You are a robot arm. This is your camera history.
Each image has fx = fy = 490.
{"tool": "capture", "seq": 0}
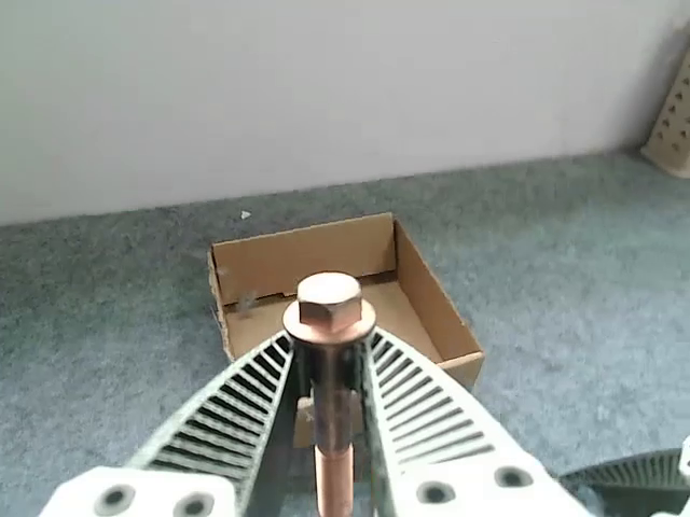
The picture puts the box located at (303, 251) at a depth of 388 mm.
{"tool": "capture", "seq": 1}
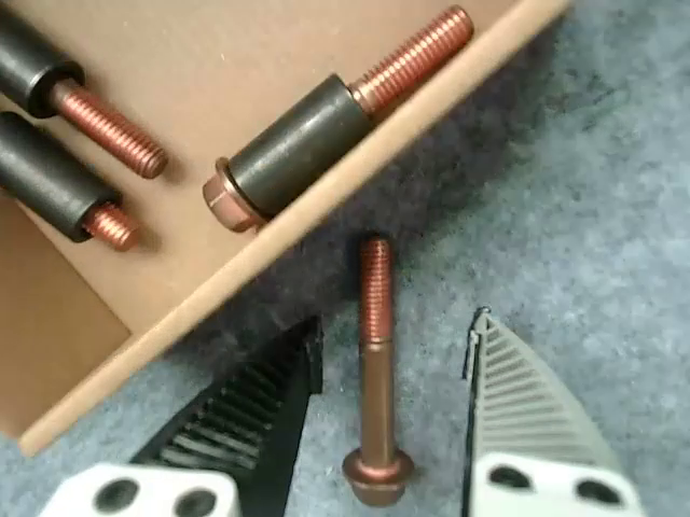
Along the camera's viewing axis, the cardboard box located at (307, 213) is 82 mm out.
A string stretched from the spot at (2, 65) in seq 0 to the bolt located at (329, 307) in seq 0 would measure 397 mm.
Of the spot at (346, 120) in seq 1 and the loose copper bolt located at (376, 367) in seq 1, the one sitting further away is the loose copper bolt located at (376, 367) in seq 1.
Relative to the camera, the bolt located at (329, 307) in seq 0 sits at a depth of 114 mm.
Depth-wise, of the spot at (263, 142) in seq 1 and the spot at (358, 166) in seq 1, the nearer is the spot at (358, 166) in seq 1.
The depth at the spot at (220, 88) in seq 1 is 128 mm.
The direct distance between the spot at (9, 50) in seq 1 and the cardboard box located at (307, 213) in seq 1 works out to 91 mm.
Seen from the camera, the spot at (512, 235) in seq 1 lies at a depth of 131 mm.
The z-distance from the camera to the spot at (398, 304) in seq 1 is 138 mm.
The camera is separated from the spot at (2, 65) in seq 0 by 371 mm.
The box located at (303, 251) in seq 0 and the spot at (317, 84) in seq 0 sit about 167 mm from each other.
